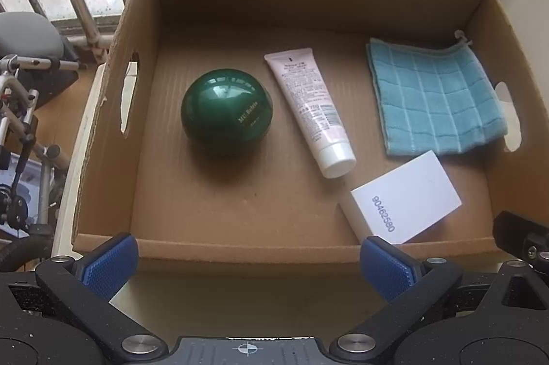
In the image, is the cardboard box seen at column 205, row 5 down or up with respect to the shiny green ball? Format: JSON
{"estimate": "up"}
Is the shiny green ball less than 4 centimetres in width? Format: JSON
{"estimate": false}
